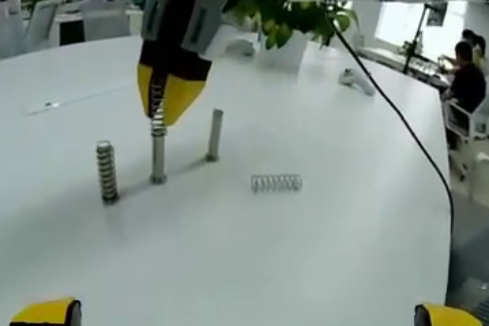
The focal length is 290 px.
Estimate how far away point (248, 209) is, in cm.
26.5
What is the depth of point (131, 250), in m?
0.20
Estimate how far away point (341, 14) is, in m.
0.76
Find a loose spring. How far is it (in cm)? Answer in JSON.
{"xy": [277, 183], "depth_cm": 29.9}
